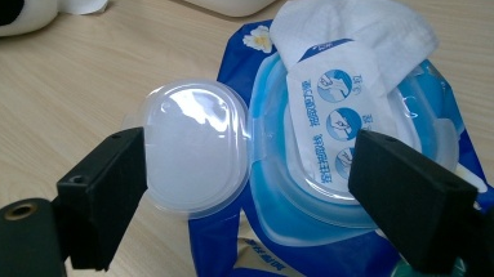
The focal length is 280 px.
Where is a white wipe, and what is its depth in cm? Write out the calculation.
Pixel: (361, 28)
Endpoints: (276, 16), (430, 54)
Size in pixels = sqrt((430 - 276)^2 + (54 - 16)^2) = 159 px
True size ≈ 8.9 cm
Distance = focal length * true size / size in pixels = 280 * 8.9 / 159 = 15.7 cm
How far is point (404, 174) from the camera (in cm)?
7.2
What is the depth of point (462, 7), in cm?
26.7
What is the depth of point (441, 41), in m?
0.24
